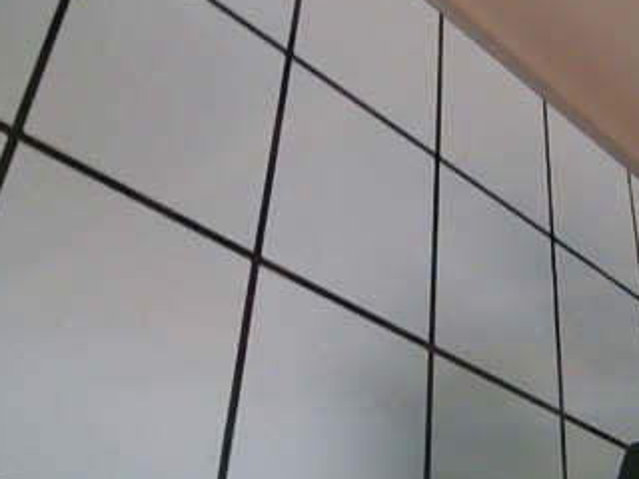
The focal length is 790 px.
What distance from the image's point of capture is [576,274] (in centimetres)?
46.3

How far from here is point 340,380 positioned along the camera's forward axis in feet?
1.01

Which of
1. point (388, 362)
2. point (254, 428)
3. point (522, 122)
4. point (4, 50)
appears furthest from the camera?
point (522, 122)

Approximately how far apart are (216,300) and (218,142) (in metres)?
0.06

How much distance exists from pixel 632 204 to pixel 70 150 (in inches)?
16.38

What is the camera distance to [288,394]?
287 millimetres

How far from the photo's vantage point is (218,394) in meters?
0.27

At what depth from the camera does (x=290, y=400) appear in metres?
0.29

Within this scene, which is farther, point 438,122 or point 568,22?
point 568,22

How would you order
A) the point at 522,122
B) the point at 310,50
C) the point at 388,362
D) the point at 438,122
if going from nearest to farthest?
the point at 388,362 < the point at 310,50 < the point at 438,122 < the point at 522,122

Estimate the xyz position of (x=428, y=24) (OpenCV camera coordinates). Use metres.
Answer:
(0.059, -0.118, 0.432)

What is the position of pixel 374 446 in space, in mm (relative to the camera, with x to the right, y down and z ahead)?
(20, 78, 310)

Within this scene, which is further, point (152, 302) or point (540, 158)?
point (540, 158)

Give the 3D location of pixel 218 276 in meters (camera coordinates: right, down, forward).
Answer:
(-0.036, 0.013, 0.280)

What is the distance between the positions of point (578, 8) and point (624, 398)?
23.1cm

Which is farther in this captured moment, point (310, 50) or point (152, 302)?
point (310, 50)

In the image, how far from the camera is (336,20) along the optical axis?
0.37 metres

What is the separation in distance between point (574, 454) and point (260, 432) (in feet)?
0.66

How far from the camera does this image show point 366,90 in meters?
0.37

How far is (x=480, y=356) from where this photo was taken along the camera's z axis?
1.233ft

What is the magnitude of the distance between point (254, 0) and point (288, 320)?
140 mm

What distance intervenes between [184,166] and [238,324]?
0.06 m

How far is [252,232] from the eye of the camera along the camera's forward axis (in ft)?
0.97
